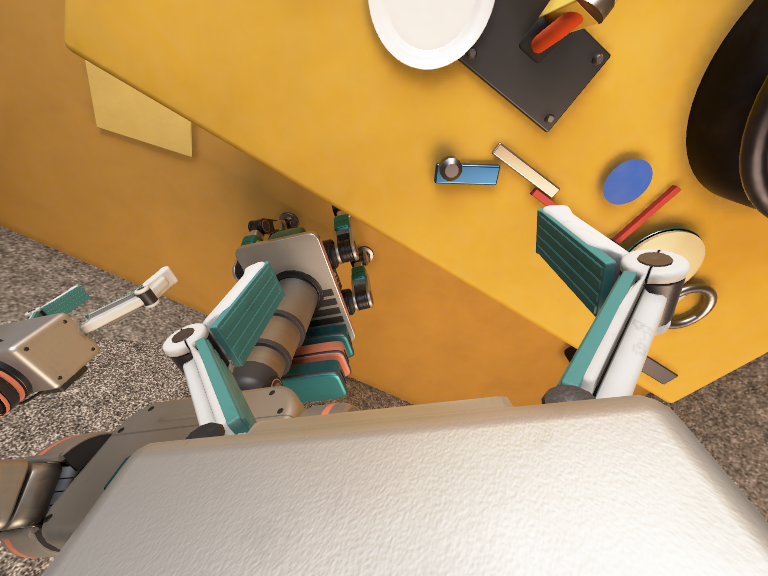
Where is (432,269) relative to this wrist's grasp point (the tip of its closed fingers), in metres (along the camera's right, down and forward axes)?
(0.256, -0.083, 1.512)

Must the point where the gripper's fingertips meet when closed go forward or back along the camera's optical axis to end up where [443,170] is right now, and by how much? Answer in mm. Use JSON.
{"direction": "forward", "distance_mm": 427}

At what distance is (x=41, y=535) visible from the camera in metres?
0.520

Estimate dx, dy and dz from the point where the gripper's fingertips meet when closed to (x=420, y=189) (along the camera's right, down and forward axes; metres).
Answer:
(0.071, -0.194, 0.494)

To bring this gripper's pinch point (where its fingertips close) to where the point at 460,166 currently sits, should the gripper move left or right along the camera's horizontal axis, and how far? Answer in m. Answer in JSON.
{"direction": "right", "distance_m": 0.139}

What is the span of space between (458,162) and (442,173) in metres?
0.035

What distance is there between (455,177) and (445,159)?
39 mm

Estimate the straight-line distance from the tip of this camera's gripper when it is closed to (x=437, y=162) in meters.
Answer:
0.531

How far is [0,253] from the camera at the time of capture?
60.60 inches

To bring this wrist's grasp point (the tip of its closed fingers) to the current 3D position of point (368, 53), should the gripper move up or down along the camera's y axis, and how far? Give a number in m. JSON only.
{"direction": "up", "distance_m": 0.392}

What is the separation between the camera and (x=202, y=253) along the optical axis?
168.5 centimetres

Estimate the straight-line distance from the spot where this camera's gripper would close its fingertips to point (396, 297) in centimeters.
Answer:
163.0

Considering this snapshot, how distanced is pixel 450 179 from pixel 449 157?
4.0 centimetres

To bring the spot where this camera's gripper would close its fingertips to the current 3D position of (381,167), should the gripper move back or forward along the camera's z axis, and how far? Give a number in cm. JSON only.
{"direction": "forward", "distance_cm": 47.2}

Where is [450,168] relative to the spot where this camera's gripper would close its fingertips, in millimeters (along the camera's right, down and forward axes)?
(120, -211, 421)

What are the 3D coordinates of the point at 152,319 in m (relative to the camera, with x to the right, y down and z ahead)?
(-1.285, 0.175, 1.715)

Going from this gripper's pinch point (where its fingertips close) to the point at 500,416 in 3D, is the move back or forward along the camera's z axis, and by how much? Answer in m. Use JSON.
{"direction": "back", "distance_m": 0.122}

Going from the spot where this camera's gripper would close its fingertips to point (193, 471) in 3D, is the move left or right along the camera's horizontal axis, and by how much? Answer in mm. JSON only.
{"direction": "left", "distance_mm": 41}

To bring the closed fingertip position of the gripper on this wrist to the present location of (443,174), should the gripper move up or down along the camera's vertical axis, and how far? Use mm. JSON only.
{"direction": "up", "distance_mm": 203}

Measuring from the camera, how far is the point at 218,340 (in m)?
0.132
